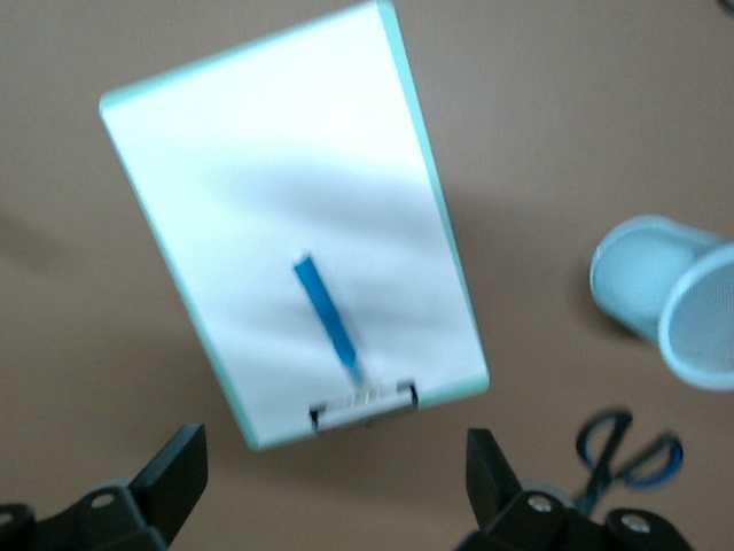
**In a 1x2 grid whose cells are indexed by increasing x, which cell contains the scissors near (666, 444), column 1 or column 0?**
column 1

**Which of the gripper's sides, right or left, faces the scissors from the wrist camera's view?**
right

